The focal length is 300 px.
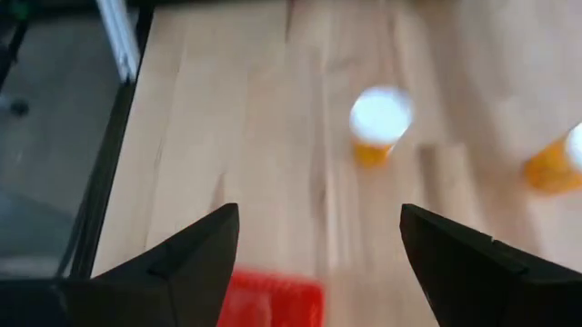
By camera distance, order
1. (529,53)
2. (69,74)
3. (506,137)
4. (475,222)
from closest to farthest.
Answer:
1. (475,222)
2. (506,137)
3. (529,53)
4. (69,74)

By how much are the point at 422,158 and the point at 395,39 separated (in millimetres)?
148

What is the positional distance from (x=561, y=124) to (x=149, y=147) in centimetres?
41.5

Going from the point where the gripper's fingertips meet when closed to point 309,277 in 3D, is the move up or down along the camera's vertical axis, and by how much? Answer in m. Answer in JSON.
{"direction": "down", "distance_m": 0.079}

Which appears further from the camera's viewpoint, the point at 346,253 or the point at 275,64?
the point at 275,64

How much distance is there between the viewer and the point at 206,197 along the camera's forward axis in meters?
0.293

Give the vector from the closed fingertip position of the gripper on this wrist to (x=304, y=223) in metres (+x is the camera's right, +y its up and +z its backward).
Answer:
(-0.003, -0.036, -0.163)

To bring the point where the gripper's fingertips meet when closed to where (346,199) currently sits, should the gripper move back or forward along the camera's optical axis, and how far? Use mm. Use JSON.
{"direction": "forward", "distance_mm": 166}

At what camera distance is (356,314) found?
23.9cm

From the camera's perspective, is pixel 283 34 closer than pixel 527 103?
No

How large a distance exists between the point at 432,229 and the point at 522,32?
35.2 cm

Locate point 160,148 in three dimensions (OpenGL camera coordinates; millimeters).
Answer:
(-148, 17, -321)

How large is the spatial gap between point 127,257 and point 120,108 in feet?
0.577

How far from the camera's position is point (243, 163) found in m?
0.302

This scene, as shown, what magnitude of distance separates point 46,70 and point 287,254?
195.4cm

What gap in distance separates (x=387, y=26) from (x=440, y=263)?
329 millimetres

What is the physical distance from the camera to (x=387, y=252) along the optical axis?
10.00 inches

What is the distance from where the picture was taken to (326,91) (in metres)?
0.321

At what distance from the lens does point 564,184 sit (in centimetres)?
23.0

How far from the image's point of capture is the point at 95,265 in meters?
0.282

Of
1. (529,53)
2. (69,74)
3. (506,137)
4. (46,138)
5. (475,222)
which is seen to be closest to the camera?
(475,222)

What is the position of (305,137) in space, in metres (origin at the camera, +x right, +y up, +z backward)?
(0.009, 0.027, -0.304)

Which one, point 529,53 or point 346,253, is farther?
point 529,53

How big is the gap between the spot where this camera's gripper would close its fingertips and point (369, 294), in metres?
0.169

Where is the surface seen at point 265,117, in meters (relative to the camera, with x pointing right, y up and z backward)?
(-0.034, 0.050, -0.318)

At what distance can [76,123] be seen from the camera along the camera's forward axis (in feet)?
4.503

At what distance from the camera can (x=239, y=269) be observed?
264 millimetres
